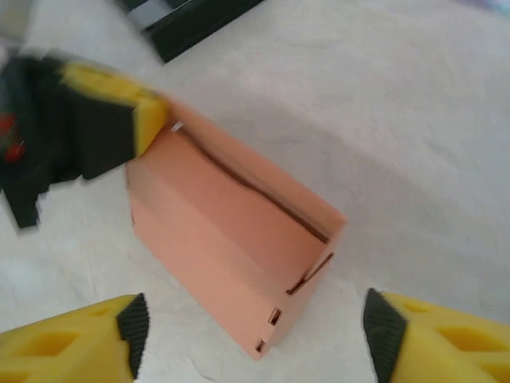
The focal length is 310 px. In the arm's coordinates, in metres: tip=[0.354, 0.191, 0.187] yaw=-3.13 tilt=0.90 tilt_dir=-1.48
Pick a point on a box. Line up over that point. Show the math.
Box: at (237, 230)
Going straight down, the gripper lands at: (274, 324)
Offset right in the picture ≈ -0.016 m
Offset up in the picture ≈ 0.047 m
Picture right, in the arm's axes = (cos(yaw), sin(yaw)) = (cos(-3.13), sin(-3.13)) = (-1.000, -0.012)
Picture up, in the arm's axes = (-sin(yaw), cos(yaw)) = (0.012, -1.000)
Move = offset right × picture right + offset up × picture up = -0.016 × (-1.000, -0.012) + 0.047 × (0.012, -1.000) = (0.017, -0.047) m
Target = tip + move = (0.354, 0.191) + (0.017, -0.047) = (0.371, 0.144) m
Distance to move = √(0.017² + (-0.047)²) = 0.050 m
Lined up to begin with (within 0.02 m)? 0.050 ≥ 0.02, so no
